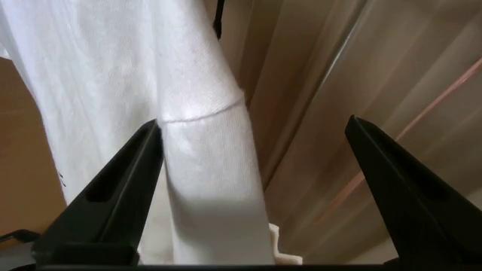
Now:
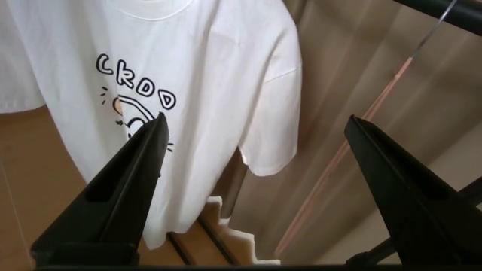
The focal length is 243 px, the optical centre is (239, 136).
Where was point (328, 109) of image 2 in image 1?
[386, 98]
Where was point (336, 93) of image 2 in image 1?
[398, 81]
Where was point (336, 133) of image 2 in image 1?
[390, 125]
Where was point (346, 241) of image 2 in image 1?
[382, 246]
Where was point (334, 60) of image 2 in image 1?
[402, 43]
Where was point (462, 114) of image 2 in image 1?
out of view
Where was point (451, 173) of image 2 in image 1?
out of view
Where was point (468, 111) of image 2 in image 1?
out of view
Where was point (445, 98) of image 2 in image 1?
out of view
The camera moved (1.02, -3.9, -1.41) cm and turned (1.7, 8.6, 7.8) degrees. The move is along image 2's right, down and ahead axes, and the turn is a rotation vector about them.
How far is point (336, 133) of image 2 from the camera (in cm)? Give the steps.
In image 1: (390, 125)
Lens distortion: small
Without the rotation = (390, 125) rotated by (-1.7, -8.6, -7.8) degrees = (341, 116)
Disparity in y = 116 - 133 = -17 px
Pixels from centre = 116 - 136 = -20 px
Depth = (focal length · move down - pixels from centre · move ahead) / disparity = (243 · (-3.9) - (-20) · (-1.41)) / (-17) = (-947.7 - 28.2) / (-17) = -975.9 / (-17) = 57.4 cm
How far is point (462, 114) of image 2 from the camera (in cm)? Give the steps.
In image 1: out of view, so can't triangulate
Estimated depth ≈ 38.7 cm
